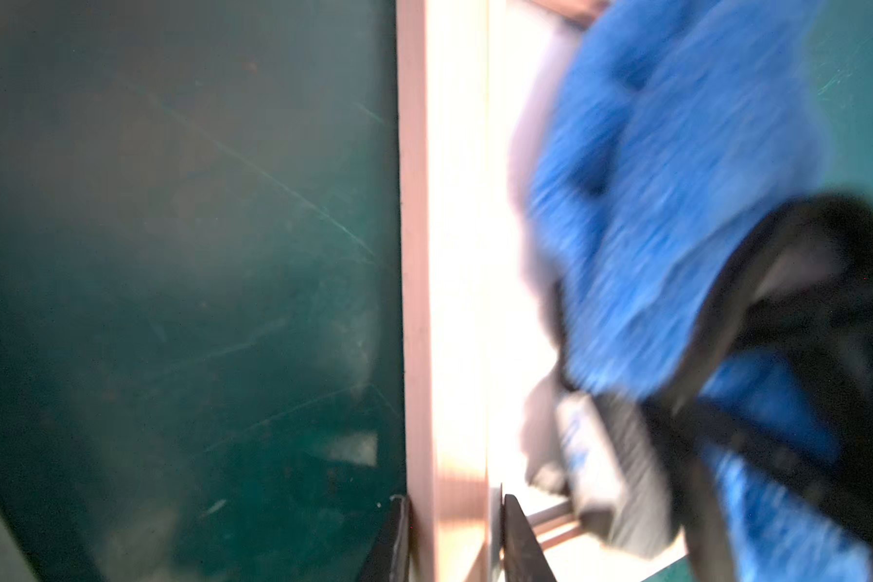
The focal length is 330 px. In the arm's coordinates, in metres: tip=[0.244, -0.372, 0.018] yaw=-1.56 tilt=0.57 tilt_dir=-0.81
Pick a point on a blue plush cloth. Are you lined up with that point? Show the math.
Blue plush cloth: pixel (684, 138)
Where the gripper would land: (455, 486)
Error right in the image ≈ 0.036 m
Error up in the image ≈ 0.084 m
Image right, in the arm's axes = (cos(yaw), sin(yaw)) = (cos(-1.56), sin(-1.56)) = (0.011, -1.000)
Image up, in the arm's axes = (-sin(yaw), cos(yaw)) = (1.000, 0.011)
Move = error right × image right + error up × image up = 0.036 × (0.011, -1.000) + 0.084 × (1.000, 0.011) = (0.084, -0.035) m
Goal = tip + move = (0.244, -0.372) + (0.084, -0.035) = (0.328, -0.407) m
Length of the move = √(0.084² + (-0.035)²) = 0.091 m
Lined up (within 0.02 m)? 0.091 ≥ 0.02, so no
